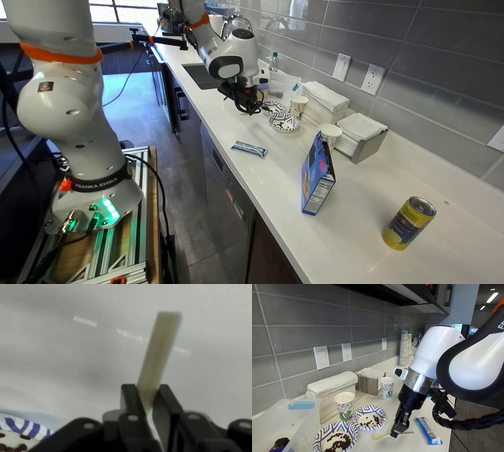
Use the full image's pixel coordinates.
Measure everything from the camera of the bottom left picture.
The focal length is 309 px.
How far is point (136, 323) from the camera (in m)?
0.220
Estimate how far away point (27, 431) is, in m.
0.224
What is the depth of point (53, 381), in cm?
24.4
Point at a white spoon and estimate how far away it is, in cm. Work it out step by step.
Location: (160, 351)
Edges: (144, 357), (166, 363)
Span in pixels = √((166 - 144)² + (363 - 357)²) = 23 px
Real span ≈ 1.1 cm
Depth = focal length × real span / span in pixels = 309 × 1.1 / 23 = 14.8 cm
